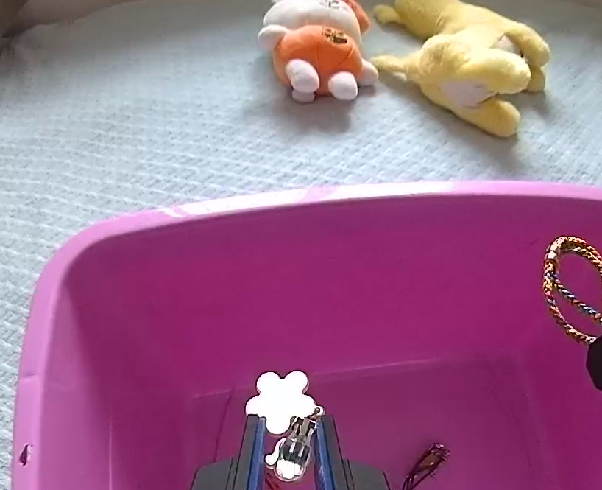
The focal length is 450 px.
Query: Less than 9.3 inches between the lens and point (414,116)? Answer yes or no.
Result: No
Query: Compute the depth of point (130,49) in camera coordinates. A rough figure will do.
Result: That's 26 inches.
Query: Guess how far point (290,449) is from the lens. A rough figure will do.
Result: About 4 inches from the camera.
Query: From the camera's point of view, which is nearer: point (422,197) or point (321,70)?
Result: Looks like point (422,197).
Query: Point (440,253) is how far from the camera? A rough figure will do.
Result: The camera is 10 inches from point (440,253).
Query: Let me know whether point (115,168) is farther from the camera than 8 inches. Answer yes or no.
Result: Yes
